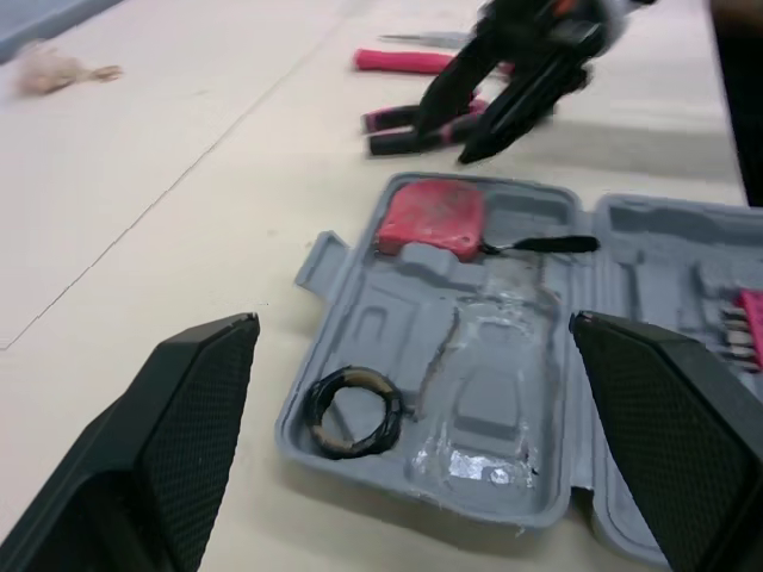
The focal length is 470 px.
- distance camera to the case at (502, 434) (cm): 19.8
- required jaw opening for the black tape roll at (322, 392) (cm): 4.3
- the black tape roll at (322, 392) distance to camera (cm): 21.2
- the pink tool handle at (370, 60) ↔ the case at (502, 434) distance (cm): 40.7
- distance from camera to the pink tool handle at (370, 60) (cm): 47.3
